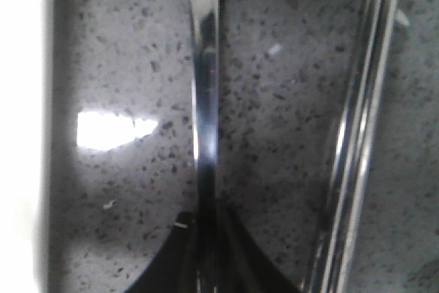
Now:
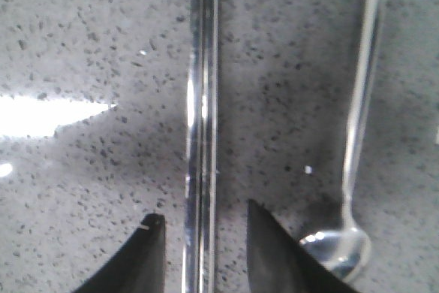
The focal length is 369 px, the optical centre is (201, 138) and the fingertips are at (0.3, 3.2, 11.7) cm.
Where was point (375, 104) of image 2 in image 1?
out of view
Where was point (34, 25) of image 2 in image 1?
[171, 45]
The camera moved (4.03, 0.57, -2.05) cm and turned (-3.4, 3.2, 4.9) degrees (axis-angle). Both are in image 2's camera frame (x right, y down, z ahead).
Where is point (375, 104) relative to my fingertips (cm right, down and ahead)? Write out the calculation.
Same point in image 1: out of view, so can't triangulate
Depth ~ 15.0 cm
Right of the camera = (x - centre x) * depth / focal length = (375 - 201) * 15.0 / 369 = 7.1 cm
Down from the camera = (y - centre y) * depth / focal length = (104 - 138) * 15.0 / 369 = -1.4 cm
Offset = (right, down, depth) - fingertips = (7.1, -1.4, 15.0) - (0.3, 3.2, 11.7) = (6.8, -4.6, 3.3) cm
Between the fingers? no
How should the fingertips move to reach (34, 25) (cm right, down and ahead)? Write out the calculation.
Same point in image 1: (171, 45)
Lens distortion: small
With the camera's turn undone = (171, 45) rotated by (3.4, -3.2, -4.9) degrees = (140, 25)
Shift in x = 140 - 34 = 106 px
Pixels from centre = 140 - 201 = -61 px
Depth = (focal length * move right - pixels from centre * move ahead) / shift = (369 * 4.03 - (-61) * (-2.05)) / 106 = (1487.07 - 125.05) / 106 = 1362.02 / 106 = 12.8 cm
Right of the camera = (x - centre x) * depth / focal length = (34 - 201) * 12.8 / 369 = -5.8 cm
Down from the camera = (y - centre y) * depth / focal length = (25 - 138) * 12.8 / 369 = -3.9 cm
Offset = (right, down, depth) - fingertips = (-5.8, -3.9, 12.8) - (0.3, 3.2, 11.7) = (-6.1, -7.1, 1.1) cm
Between the fingers? no
